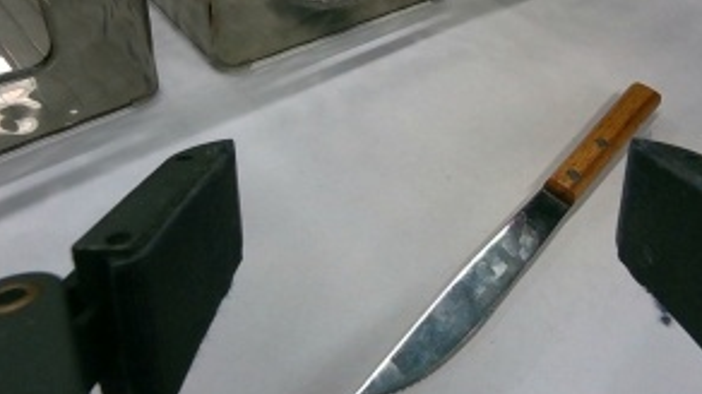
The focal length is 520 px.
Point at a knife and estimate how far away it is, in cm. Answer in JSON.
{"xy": [457, 313], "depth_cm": 16.4}
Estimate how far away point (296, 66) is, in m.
0.240
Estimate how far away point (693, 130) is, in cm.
25.7
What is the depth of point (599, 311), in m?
0.173
